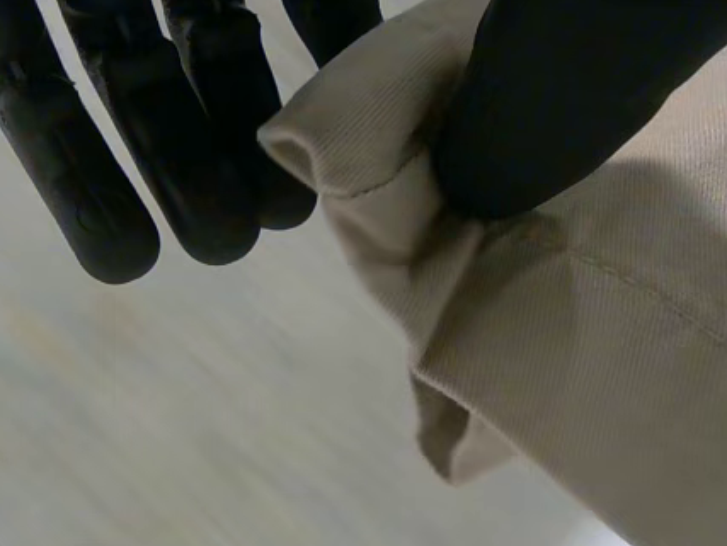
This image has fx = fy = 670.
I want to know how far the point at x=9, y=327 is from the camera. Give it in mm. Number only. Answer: 487
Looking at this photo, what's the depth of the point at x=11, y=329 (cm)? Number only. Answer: 48.7
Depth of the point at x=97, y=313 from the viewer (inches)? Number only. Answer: 19.8
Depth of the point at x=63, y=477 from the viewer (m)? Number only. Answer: 0.478
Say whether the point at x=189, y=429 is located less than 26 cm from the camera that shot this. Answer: no
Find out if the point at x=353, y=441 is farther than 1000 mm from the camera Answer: no
